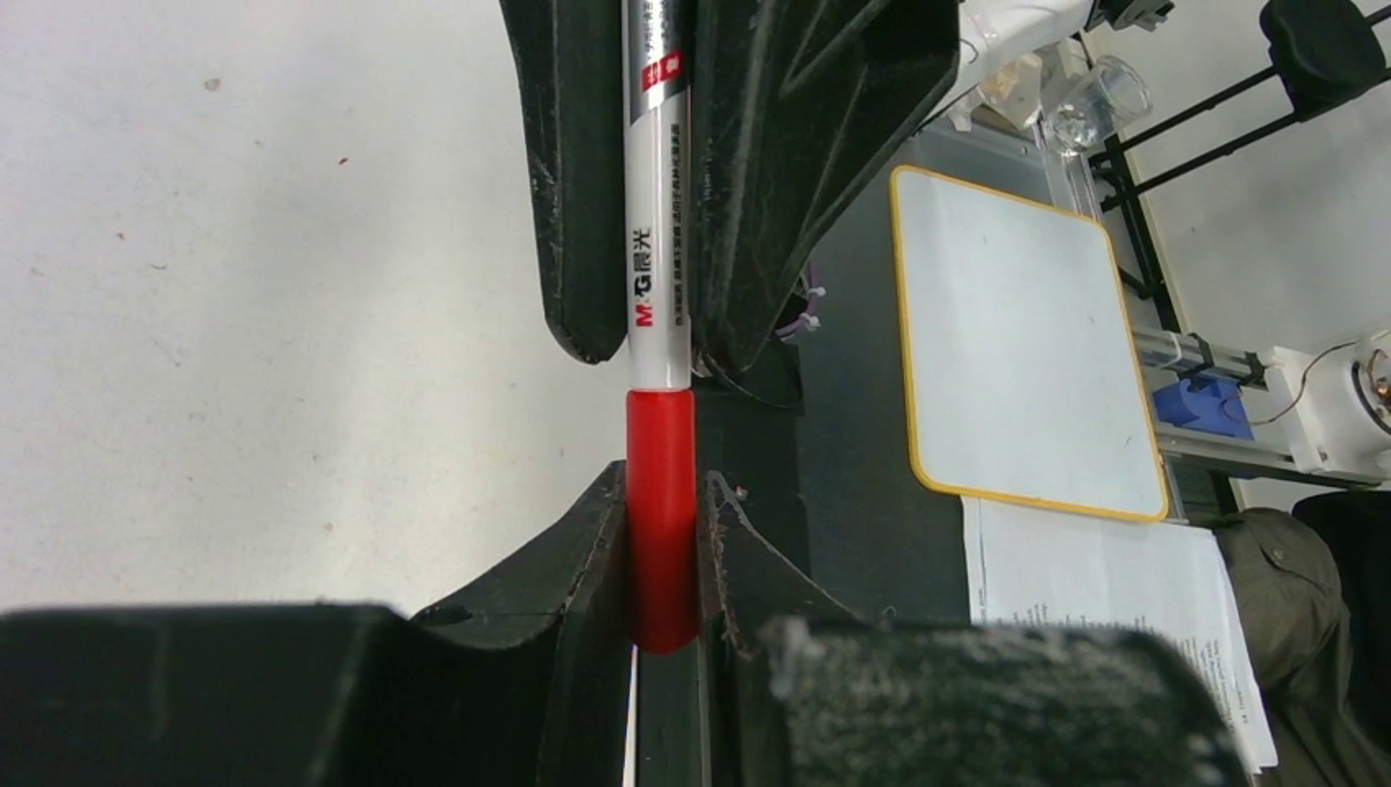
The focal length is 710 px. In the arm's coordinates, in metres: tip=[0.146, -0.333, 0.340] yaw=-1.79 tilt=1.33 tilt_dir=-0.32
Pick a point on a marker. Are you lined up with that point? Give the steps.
Marker: pixel (663, 623)
Where the gripper would land, going straight down: (471, 637)
Gap right in the image ≈ -0.009 m (measured parallel to the ground, though from here the point appears right of the landing spot)
Gap up in the image ≈ -0.033 m
Image right, in the arm's axes = (cos(yaw), sin(yaw)) = (cos(-1.79), sin(-1.79)) = (-0.217, -0.976)
Image up, in the arm's axes = (-sin(yaw), cos(yaw)) = (0.976, -0.217)
Move = gap right * image right + gap up * image up = -0.009 * (-0.217, -0.976) + (-0.033) * (0.976, -0.217) = (-0.030, 0.016) m
New position = tip + move = (0.146, -0.333) + (-0.030, 0.016) = (0.116, -0.317) m
Length of the move = sqrt((-0.030)^2 + 0.016^2) = 0.034 m
Lined up (within 0.02 m)? 0.034 >= 0.02, so no
